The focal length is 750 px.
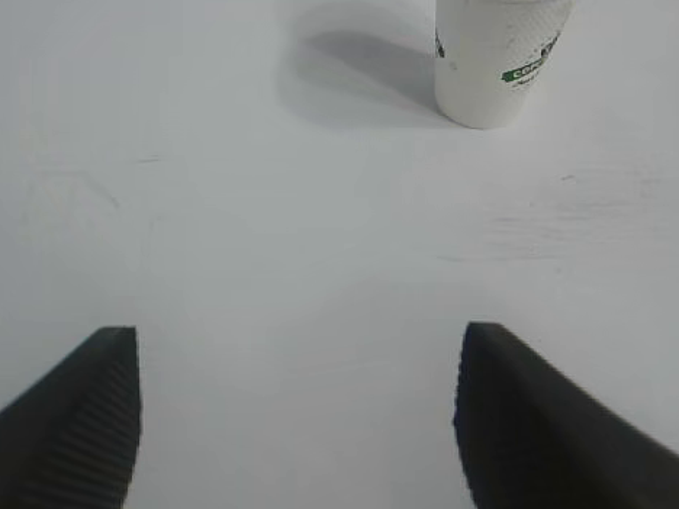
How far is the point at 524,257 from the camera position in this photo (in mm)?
435

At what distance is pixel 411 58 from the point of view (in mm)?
522

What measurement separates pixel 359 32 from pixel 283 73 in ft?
0.222

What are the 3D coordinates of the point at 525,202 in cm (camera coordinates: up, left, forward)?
(3.2, -11.2, 45.6)

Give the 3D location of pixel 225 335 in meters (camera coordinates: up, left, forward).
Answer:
(-0.044, 0.061, 0.404)

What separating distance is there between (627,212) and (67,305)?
328 mm

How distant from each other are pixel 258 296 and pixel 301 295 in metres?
0.023

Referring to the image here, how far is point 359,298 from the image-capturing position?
0.418 metres

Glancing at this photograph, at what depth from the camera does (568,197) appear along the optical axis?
0.458 metres

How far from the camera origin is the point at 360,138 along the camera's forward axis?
48.2cm

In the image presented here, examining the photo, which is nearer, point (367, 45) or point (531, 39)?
point (531, 39)

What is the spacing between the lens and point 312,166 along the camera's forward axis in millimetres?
468

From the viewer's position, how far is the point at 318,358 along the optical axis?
0.398 m

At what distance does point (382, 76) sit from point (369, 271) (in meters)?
0.159

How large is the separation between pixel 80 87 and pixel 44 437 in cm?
46.0

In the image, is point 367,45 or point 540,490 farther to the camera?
point 367,45

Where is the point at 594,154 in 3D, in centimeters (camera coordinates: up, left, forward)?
(6.4, -16.0, 47.7)

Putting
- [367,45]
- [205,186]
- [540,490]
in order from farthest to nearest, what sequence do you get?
[367,45], [205,186], [540,490]

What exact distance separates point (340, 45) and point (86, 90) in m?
0.180

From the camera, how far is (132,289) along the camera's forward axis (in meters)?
0.417

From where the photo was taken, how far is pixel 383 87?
506mm

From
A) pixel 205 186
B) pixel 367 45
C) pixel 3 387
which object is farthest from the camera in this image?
pixel 367 45

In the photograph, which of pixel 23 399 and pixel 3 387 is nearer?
pixel 23 399
